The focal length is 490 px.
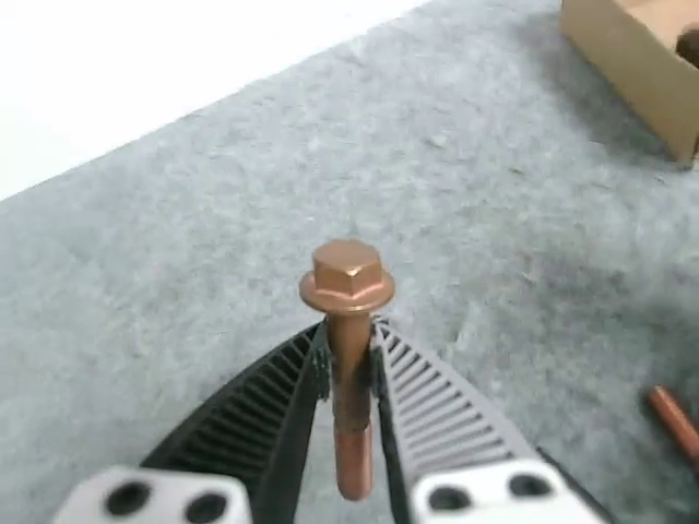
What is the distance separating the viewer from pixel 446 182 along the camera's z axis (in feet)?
0.970

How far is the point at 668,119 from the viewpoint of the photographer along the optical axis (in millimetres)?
252

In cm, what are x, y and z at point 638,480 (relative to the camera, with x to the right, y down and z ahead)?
(10.8, 8.1, 18.3)

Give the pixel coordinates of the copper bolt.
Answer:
[348,280]

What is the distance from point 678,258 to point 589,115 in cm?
11.0

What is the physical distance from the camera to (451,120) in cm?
32.7

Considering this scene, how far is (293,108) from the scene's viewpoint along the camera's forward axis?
0.380 m

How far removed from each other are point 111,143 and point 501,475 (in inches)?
16.46

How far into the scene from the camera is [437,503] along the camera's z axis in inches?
2.92

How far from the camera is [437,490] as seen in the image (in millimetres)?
74

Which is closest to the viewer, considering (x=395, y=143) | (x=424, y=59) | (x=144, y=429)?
(x=144, y=429)

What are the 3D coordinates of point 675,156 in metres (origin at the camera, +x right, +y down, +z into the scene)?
(0.170, -0.055, 0.257)

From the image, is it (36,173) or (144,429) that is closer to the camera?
(144,429)

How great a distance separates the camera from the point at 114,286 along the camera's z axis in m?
0.317

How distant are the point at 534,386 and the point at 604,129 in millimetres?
167

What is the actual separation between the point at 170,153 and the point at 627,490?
1.182ft

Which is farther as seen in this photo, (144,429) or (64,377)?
(64,377)

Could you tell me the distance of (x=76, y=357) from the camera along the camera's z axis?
29.1cm
